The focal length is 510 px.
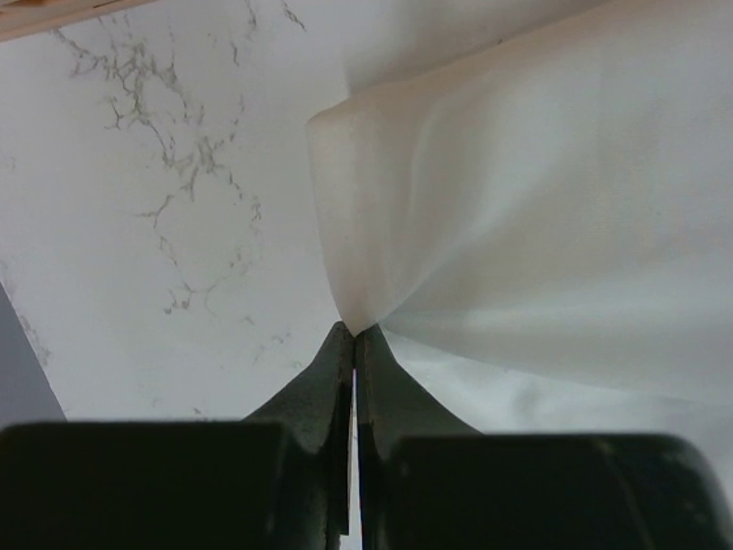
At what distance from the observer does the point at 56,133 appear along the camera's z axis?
178 mm

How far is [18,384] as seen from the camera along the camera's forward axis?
265 mm

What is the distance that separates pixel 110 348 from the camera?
8.83 inches

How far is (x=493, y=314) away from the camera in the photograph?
14.6 centimetres

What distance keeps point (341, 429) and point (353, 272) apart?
3.43 inches

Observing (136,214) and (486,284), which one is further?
(136,214)

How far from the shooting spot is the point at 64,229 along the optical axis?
199 mm

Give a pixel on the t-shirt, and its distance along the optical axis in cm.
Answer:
(563, 174), 12.5 cm

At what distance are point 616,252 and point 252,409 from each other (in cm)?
15.2

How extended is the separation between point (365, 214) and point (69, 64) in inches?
4.34

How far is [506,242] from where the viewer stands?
0.449 ft

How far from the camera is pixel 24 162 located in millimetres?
190

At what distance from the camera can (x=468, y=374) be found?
163 millimetres

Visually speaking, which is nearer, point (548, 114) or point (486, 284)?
point (548, 114)

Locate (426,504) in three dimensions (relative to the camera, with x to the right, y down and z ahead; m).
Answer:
(0.004, 0.014, 0.031)

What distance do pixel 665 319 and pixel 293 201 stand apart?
110mm

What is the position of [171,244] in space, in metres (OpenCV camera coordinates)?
(-0.071, -0.011, 0.186)

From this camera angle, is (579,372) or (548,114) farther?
(579,372)
